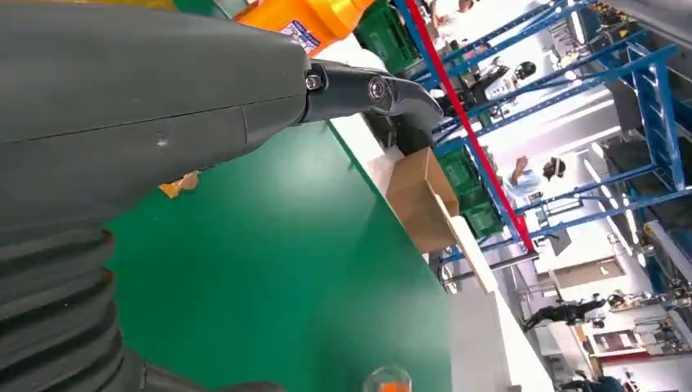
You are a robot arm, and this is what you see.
The estimated depth of the point at (405, 363) from the camera is 700mm.
The distance from the camera to the point at (282, 26) is 408mm.
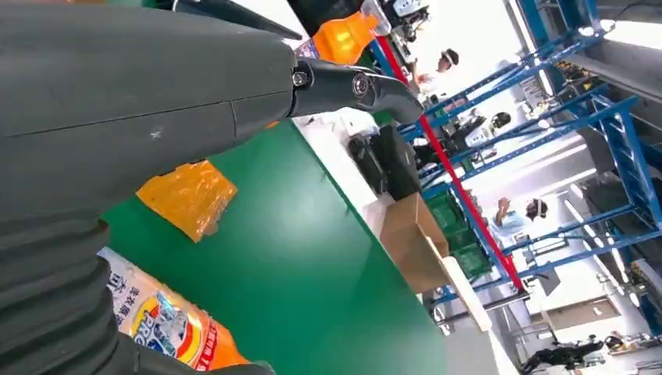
The estimated depth of the point at (240, 345) from the camera is 412mm.
The distance from the camera to the point at (406, 242) is 952mm.
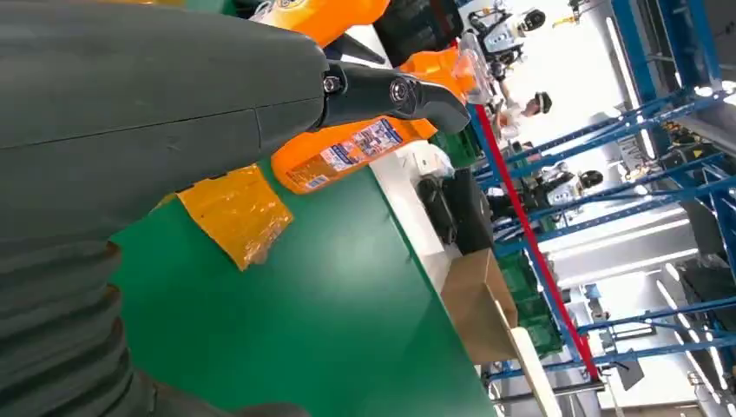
The estimated depth of the point at (180, 380) from the camera is 321mm.
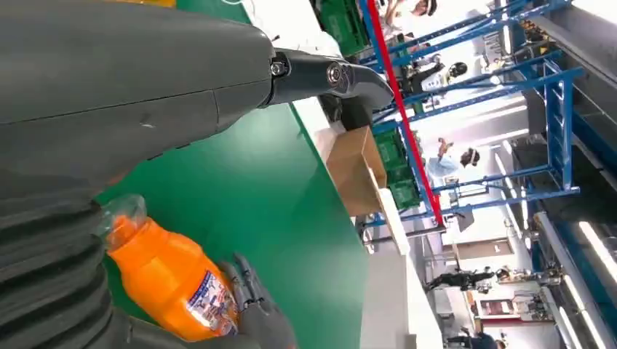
The estimated depth of the point at (133, 269) from the camera is 293mm.
